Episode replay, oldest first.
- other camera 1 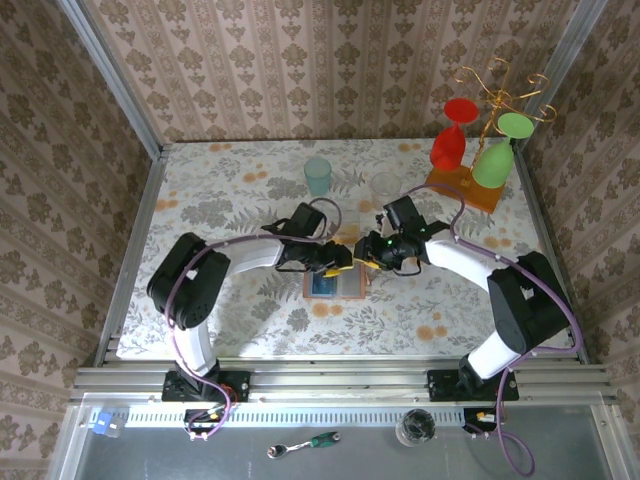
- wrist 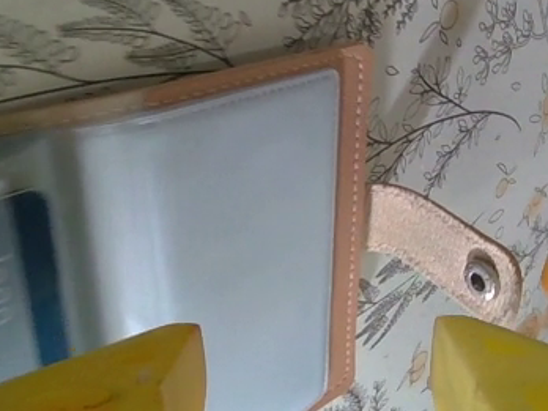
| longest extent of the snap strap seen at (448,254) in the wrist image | 4.5 cm |
